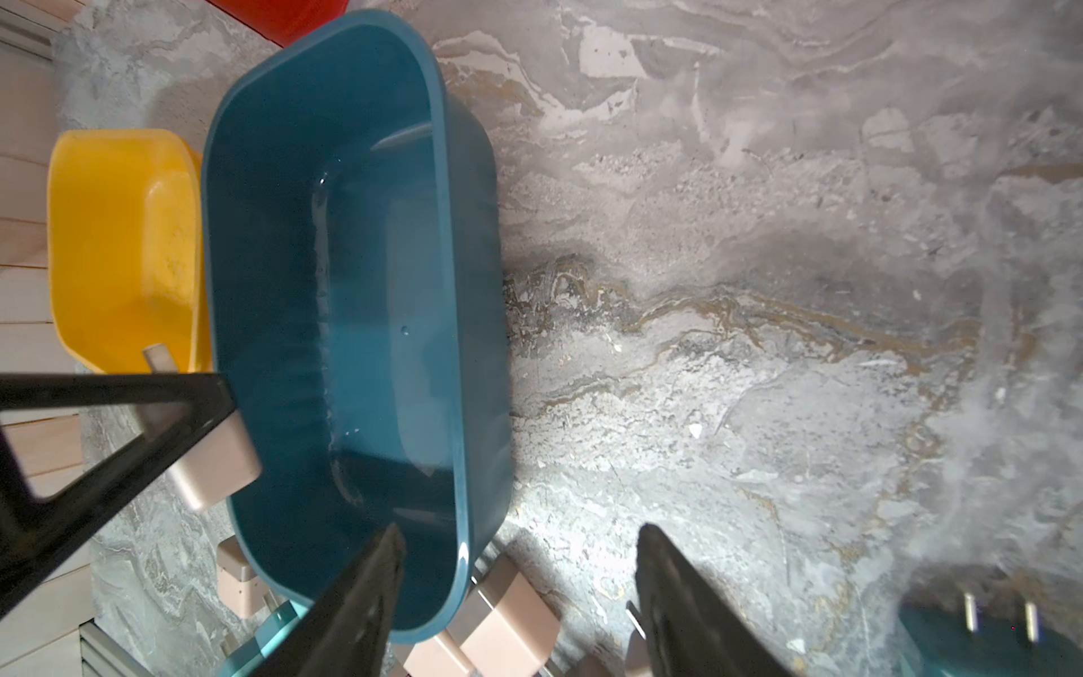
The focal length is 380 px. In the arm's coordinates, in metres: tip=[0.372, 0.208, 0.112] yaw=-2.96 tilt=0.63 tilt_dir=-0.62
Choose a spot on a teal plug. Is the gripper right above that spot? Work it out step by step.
Teal plug: pixel (949, 647)
Spot straight below the gripper: (618, 444)
Error right in the image ≈ 0.108 m
Error up in the image ≈ -0.040 m
Image right, in the arm's axes = (cos(yaw), sin(yaw)) = (cos(-2.96), sin(-2.96)) = (-0.984, -0.181)
Image up, in the arm's axes = (-sin(yaw), cos(yaw)) = (0.181, -0.984)
Move = error right · image right + error up · image up = 0.108 · (-0.984, -0.181) + (-0.040) · (0.181, -0.984) = (-0.114, 0.020) m
Target = tip + move = (0.372, 0.208) + (-0.114, 0.020) = (0.258, 0.228) m
Distance to move = √((-0.114)² + 0.020²) = 0.116 m
Lined up (within 0.02 m)? 0.116 ≥ 0.02, so no
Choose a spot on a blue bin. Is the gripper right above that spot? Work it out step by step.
Blue bin: pixel (355, 278)
Spot straight below the gripper: (618, 444)
Error right in the image ≈ -0.169 m
Error up in the image ≈ 0.081 m
Image right, in the arm's axes = (cos(yaw), sin(yaw)) = (cos(-2.96), sin(-2.96)) = (-0.984, -0.181)
Image up, in the arm's axes = (-sin(yaw), cos(yaw)) = (0.181, -0.984)
Move = error right · image right + error up · image up = -0.169 · (-0.984, -0.181) + 0.081 · (0.181, -0.984) = (0.181, -0.049) m
Target = tip + move = (0.372, 0.208) + (0.181, -0.049) = (0.553, 0.159) m
Distance to move = √(0.181² + (-0.049)²) = 0.188 m
Lined up (within 0.02 m)? 0.188 ≥ 0.02, so no
